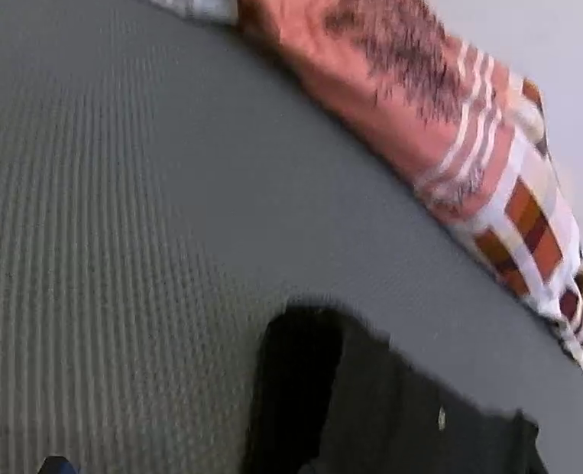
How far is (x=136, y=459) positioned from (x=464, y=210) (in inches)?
17.80

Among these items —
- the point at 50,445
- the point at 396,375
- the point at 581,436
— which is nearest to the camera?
the point at 50,445

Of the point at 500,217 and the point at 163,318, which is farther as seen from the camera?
the point at 500,217

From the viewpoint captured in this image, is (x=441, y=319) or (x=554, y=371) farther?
(x=554, y=371)

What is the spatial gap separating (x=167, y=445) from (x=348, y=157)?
1.152 ft

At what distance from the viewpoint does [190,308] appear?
8.44 inches

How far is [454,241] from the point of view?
1.810ft

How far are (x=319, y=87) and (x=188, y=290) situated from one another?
0.319 meters

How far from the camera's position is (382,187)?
1.560ft

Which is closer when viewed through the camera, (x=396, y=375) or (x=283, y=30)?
(x=396, y=375)

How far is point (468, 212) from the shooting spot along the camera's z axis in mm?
507

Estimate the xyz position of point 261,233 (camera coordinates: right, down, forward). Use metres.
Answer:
(-0.018, -0.002, 0.288)

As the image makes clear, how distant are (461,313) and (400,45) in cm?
28.1

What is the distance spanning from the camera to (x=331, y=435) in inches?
6.50

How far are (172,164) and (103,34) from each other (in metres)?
0.142

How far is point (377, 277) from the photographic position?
1.176 feet

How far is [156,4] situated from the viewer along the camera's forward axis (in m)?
0.412

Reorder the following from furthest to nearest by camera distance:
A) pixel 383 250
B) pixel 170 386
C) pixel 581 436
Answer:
pixel 581 436 → pixel 383 250 → pixel 170 386

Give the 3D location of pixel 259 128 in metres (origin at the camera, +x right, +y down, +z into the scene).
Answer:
(-0.023, -0.088, 0.372)

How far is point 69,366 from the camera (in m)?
0.156

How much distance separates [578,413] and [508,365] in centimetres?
33.0

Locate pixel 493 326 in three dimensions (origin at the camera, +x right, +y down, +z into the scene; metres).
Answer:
(0.237, 0.088, 0.502)

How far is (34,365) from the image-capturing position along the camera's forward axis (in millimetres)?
146
